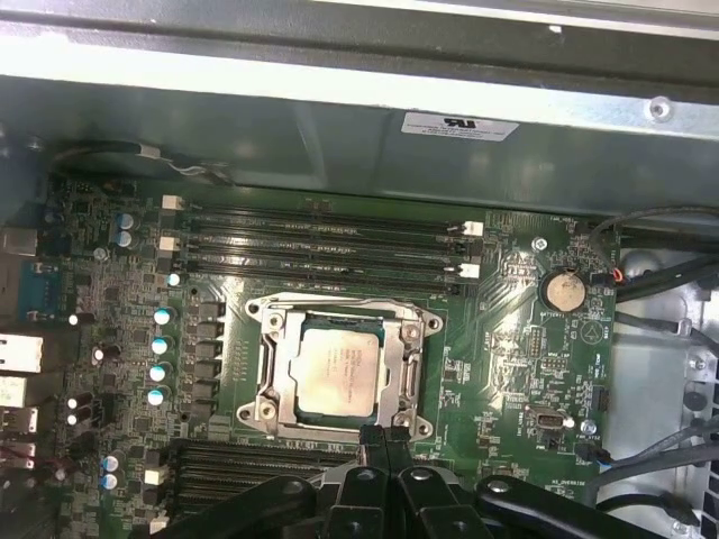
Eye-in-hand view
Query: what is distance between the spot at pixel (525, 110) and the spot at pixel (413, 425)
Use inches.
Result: Approximately 7.1 in.
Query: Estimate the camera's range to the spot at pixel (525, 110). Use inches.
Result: Approximately 3.3 in.
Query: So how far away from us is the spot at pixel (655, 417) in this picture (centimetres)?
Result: Approximately 25.0 cm.
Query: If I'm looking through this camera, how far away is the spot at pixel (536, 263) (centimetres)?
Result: Approximately 23.4 cm.
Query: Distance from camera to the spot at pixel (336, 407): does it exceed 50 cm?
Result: No.
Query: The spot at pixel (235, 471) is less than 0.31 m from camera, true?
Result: Yes.
